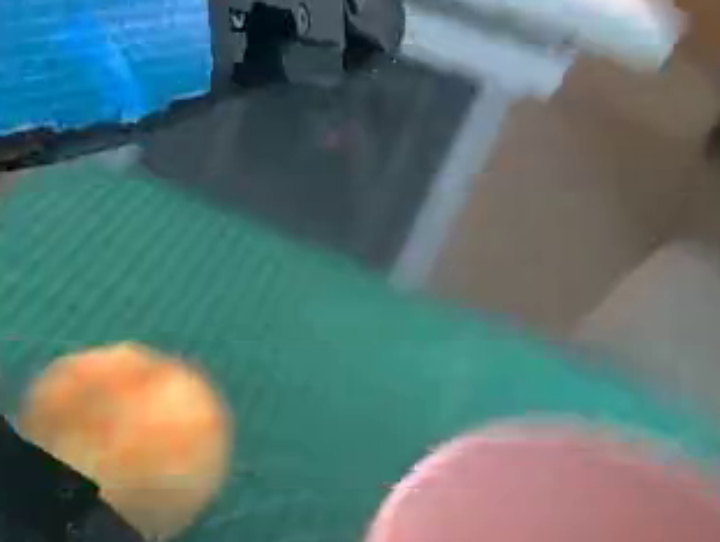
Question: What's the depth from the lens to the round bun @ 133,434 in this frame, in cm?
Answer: ~30.5 cm

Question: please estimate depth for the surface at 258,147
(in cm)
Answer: ~160.3 cm

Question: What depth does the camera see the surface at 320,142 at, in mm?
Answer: ~1603 mm

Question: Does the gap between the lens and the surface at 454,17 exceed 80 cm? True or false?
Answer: true

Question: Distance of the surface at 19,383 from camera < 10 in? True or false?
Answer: false

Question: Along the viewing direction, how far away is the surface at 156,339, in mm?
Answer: ~419 mm

